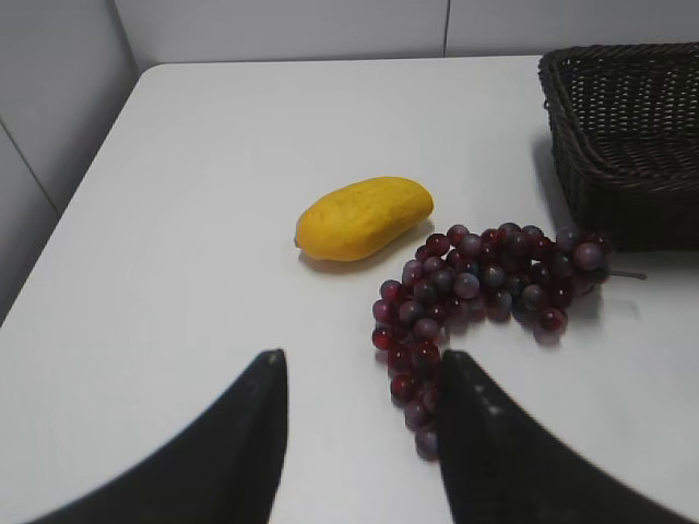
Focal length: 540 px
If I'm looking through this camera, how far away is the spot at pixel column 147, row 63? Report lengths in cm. Depth: 71.0 centimetres.
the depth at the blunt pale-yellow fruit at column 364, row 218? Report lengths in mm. Depth: 419 millimetres.
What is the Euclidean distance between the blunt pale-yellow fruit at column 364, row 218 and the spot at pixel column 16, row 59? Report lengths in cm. I get 33.9 centimetres.
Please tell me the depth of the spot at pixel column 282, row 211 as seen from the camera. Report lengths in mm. Close to 494 millimetres.
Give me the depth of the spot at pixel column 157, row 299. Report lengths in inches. It's 16.7 inches away.
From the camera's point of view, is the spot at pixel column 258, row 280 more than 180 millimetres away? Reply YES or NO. YES
